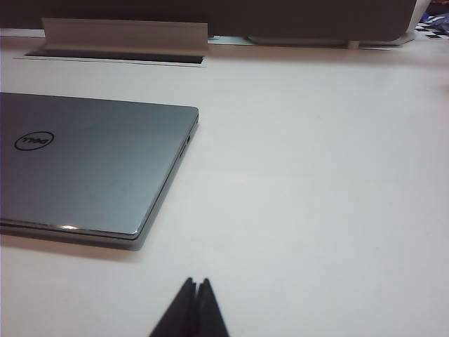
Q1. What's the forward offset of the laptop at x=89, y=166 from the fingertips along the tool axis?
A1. 0.21 metres in the pointing direction.

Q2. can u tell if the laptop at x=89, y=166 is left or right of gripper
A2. Left.

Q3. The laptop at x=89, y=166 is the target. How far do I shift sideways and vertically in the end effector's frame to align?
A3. Move 0.14 metres left and 0.09 metres down.

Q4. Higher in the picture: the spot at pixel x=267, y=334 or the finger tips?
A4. The finger tips are higher in the picture.

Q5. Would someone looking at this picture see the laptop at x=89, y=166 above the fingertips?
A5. Yes.

